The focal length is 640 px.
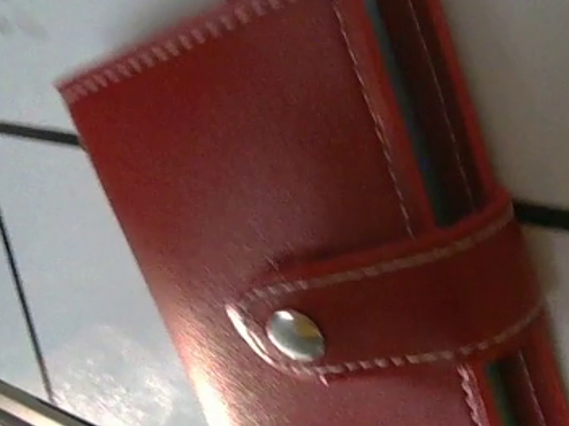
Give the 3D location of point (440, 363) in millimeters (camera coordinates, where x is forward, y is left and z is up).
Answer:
(96, -24, -23)

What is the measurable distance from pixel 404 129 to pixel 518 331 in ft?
0.115

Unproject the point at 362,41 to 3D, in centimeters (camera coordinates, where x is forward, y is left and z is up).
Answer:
(8.7, -1.1, 2.4)

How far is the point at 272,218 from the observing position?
10.7cm

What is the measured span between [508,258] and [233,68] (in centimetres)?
5.1

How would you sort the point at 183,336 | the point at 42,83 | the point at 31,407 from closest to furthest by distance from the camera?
the point at 183,336
the point at 42,83
the point at 31,407

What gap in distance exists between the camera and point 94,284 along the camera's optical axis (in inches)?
7.13

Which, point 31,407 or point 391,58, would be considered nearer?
point 391,58

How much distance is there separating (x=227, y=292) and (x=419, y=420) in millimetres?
42

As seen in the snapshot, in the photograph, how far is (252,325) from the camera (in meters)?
0.111

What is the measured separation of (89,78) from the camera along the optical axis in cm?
12.1

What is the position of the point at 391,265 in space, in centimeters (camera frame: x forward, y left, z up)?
(9.4, -1.6, -0.8)

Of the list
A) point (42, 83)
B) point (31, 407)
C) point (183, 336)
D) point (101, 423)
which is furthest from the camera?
point (31, 407)

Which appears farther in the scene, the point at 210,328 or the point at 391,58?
the point at 210,328

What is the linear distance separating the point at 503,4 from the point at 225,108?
0.149 ft

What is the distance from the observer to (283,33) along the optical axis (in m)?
0.093

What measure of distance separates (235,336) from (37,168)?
8.5 cm

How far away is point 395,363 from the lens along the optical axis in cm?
10.0

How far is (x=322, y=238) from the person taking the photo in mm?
102

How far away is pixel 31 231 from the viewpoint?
7.53 inches

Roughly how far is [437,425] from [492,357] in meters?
0.017

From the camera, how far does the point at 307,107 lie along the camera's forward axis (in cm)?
9.5

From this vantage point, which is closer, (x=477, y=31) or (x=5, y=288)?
(x=477, y=31)
